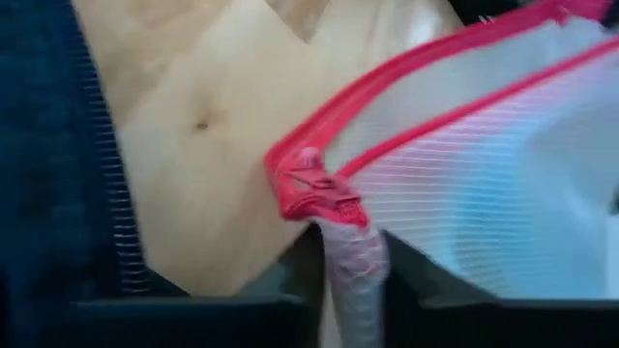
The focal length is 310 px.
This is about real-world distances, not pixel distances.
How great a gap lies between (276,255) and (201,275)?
1.27 inches

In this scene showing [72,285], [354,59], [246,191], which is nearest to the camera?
[72,285]

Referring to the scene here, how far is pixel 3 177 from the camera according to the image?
3.40 inches

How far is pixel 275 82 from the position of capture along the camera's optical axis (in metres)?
0.160

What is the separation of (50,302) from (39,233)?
0.063 feet

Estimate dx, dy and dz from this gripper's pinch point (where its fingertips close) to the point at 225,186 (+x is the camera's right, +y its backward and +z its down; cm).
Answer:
(-4.4, -1.5, -1.6)

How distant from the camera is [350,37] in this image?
0.224 metres

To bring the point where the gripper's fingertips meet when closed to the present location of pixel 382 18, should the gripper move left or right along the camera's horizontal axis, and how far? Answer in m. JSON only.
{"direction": "right", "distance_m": 0.051}

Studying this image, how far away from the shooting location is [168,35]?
125 mm

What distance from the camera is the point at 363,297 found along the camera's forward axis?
3.27 inches

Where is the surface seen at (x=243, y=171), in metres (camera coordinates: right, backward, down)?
(-0.029, -0.132, -0.002)

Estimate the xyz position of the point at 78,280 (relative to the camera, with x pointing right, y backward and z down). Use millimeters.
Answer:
(-66, -88, 30)

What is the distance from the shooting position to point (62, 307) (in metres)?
0.084

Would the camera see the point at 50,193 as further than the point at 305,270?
Yes

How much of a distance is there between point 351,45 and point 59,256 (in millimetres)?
203

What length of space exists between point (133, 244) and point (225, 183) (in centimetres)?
3.9

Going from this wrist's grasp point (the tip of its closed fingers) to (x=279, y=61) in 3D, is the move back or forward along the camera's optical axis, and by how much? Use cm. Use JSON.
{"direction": "forward", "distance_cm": 5.7}

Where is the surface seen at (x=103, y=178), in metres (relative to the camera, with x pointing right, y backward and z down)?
(-0.066, -0.098, 0.000)

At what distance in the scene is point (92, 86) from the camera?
103 mm

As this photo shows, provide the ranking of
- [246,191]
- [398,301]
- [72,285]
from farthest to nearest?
[246,191] > [72,285] > [398,301]

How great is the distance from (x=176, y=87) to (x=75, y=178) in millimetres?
48

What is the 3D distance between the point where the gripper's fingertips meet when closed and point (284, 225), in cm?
3.5

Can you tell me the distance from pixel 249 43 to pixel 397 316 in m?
0.140

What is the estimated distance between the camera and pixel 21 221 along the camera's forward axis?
0.280 feet

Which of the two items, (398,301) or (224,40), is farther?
(224,40)

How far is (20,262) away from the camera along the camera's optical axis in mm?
83
